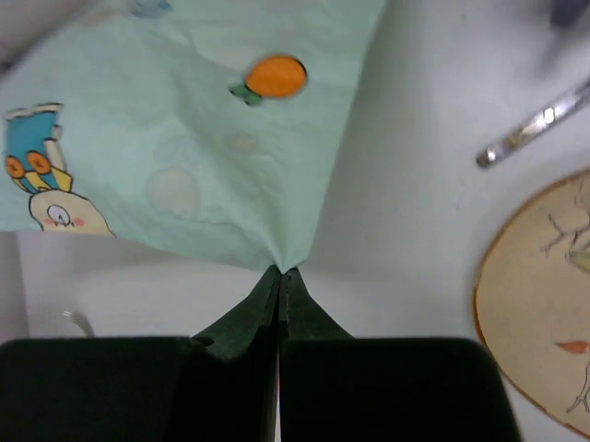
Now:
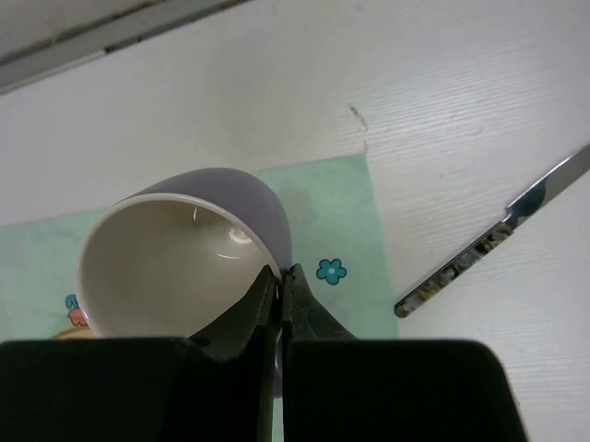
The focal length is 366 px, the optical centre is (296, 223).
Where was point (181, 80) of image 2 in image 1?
out of view
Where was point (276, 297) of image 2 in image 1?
on the gripper
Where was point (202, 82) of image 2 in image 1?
out of view
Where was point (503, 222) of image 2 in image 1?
out of view
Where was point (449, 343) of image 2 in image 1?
on the gripper
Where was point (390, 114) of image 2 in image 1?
out of view
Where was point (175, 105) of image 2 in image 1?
out of view
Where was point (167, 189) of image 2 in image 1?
out of view
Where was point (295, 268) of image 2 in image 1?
on the gripper
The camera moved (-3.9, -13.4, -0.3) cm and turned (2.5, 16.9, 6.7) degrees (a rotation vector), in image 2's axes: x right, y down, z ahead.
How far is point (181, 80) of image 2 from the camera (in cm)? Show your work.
Match in image 1: out of view, so can't triangulate
Estimated depth: about 33.8 cm
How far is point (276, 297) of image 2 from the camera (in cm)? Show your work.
Match in image 1: it moves with the camera, so can't triangulate
Estimated depth: about 11.4 cm
